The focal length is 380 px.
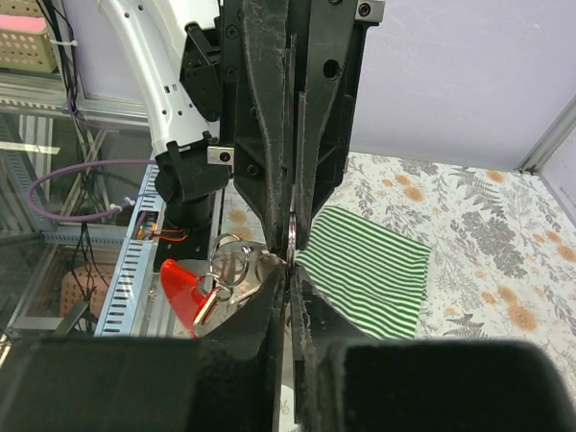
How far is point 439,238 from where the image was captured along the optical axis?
0.651m

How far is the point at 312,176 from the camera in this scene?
0.146 metres

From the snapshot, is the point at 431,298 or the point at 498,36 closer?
the point at 431,298

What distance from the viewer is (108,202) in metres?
0.581

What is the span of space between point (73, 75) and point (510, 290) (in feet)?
2.772

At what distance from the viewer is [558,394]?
3.1 centimetres

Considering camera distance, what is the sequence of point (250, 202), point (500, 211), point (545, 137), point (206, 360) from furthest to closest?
point (545, 137), point (500, 211), point (250, 202), point (206, 360)

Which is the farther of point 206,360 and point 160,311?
point 160,311

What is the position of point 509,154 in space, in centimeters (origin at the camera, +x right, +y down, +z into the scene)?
(52.9, -14.8, 88.9)

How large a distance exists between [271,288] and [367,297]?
0.438 meters

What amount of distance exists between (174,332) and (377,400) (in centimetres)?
46.5

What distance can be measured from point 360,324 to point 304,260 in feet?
0.393

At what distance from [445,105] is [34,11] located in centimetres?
90.2

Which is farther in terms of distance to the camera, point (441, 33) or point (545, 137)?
point (545, 137)

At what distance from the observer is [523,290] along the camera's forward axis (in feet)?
1.986

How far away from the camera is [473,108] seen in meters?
0.796

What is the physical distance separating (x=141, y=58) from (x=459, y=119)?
0.665 meters

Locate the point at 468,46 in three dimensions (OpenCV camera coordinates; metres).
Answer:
(0.337, -0.316, 0.701)

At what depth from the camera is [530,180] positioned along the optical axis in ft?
2.740

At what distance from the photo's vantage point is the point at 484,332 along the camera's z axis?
53.4cm

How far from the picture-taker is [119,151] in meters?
0.692

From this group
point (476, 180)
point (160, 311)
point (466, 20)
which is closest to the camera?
point (160, 311)

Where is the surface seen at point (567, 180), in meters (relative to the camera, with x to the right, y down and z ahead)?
(0.618, -0.077, 0.817)
